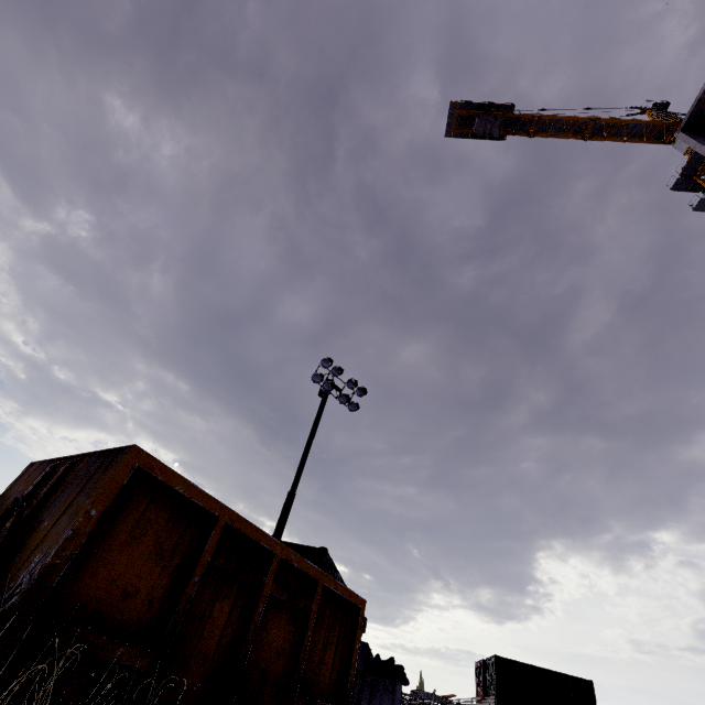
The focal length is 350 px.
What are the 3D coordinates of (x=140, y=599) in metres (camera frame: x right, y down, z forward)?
(-1.47, 1.71, 2.44)

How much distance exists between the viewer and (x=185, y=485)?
281 centimetres

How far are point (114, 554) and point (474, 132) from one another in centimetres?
4468

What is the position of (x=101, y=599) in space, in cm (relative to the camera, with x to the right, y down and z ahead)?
(-160, 158, 225)

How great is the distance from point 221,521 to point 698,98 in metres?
26.2

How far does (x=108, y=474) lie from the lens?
2.43 meters

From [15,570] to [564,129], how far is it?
162 ft

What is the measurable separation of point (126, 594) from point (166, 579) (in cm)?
29

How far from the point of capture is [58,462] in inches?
119

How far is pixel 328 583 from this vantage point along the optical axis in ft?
13.0

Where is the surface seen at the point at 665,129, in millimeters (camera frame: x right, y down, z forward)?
(31478, -22406, 35406)

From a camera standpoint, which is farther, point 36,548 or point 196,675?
point 196,675

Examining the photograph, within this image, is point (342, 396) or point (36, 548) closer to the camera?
point (36, 548)

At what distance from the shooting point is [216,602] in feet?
9.49

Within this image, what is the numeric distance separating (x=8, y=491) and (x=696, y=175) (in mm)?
46151

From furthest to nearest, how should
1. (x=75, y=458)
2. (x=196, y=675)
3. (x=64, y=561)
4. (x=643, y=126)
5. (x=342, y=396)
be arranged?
(x=643, y=126) → (x=342, y=396) → (x=75, y=458) → (x=196, y=675) → (x=64, y=561)

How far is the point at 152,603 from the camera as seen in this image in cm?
249

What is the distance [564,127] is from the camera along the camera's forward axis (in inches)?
1454

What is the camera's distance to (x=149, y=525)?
2588 millimetres

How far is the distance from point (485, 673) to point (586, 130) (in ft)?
164

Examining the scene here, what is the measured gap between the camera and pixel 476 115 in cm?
3762

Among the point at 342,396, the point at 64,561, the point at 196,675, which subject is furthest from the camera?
the point at 342,396

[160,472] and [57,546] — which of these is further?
[160,472]
